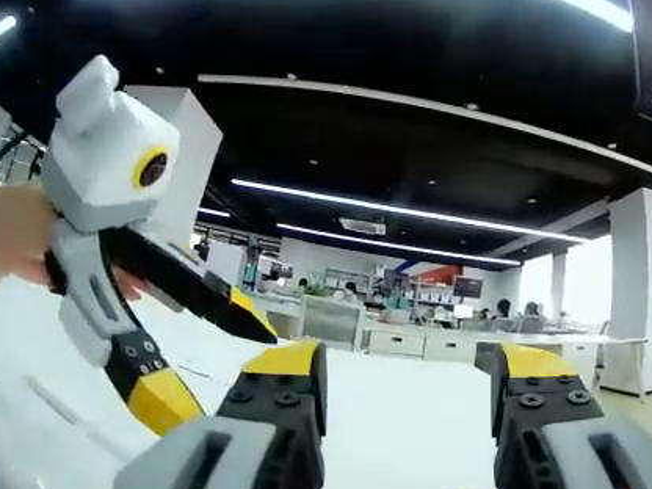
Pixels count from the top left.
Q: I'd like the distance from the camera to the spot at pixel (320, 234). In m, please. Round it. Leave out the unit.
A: 5.0
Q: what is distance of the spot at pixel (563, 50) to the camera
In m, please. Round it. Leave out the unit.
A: 1.7
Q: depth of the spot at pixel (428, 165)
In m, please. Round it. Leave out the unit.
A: 3.7
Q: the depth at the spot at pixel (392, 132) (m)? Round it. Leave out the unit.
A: 3.3
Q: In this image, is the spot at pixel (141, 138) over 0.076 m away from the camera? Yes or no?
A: Yes
